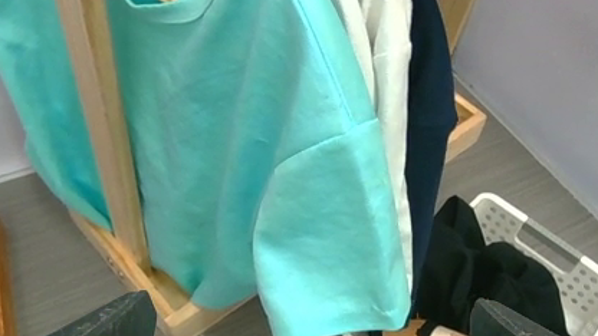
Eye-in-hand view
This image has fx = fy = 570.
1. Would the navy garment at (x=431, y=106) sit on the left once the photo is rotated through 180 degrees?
yes
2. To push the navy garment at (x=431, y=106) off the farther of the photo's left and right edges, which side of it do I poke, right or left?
right
